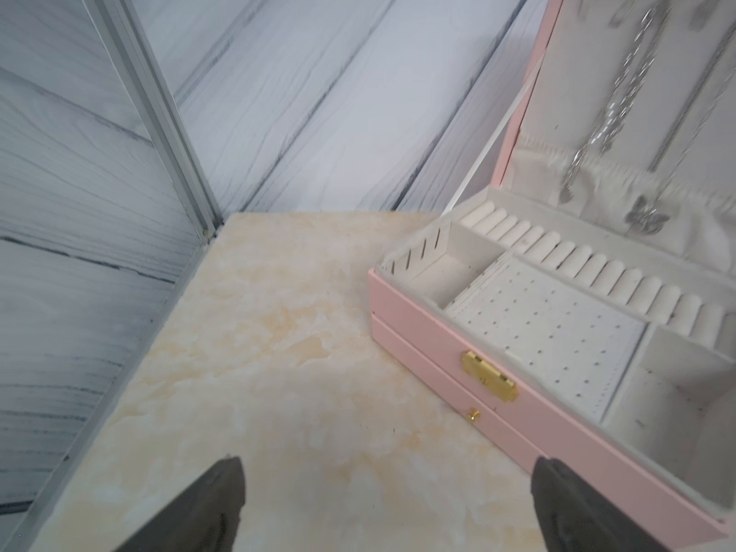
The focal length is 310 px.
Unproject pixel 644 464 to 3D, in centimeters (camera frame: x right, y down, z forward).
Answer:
(12.8, 8.1, 13.4)

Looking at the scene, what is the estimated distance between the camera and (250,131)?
1.257 ft

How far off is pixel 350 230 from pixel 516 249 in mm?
216

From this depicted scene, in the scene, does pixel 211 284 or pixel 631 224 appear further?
pixel 211 284

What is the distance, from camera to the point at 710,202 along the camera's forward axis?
20.3 centimetres

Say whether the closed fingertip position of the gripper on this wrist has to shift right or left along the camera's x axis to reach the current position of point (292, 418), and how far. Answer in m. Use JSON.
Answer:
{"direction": "left", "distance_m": 0.062}

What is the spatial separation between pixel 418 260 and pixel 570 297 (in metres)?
0.118

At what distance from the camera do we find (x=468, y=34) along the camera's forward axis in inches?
12.74

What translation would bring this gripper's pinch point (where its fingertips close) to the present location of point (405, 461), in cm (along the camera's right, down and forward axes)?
(2.3, 6.8, 12.0)

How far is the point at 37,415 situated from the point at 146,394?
0.282ft

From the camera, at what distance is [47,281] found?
0.908 feet

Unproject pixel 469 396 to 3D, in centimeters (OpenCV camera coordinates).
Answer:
(7.1, 7.9, 21.0)

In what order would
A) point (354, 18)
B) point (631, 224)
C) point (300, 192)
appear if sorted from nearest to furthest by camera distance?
point (631, 224) < point (354, 18) < point (300, 192)

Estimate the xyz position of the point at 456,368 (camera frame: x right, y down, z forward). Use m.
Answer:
(0.061, 0.060, 0.207)

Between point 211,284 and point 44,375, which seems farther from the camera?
point 211,284

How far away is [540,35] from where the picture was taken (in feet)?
0.839

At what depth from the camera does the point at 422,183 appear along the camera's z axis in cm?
41.2

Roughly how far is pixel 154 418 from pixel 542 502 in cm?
27.3

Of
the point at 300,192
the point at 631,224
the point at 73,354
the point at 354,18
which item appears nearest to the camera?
the point at 631,224

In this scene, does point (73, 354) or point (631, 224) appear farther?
point (73, 354)

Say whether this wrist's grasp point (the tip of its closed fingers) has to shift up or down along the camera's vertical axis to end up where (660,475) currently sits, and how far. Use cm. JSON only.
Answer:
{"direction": "down", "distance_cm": 2.9}

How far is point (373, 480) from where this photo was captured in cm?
20.5

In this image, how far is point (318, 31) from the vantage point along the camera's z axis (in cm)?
32.9

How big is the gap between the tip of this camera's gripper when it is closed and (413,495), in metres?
0.136

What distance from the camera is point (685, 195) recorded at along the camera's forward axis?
21.2 centimetres

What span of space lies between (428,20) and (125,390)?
0.428m

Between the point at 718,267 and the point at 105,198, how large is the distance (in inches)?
20.75
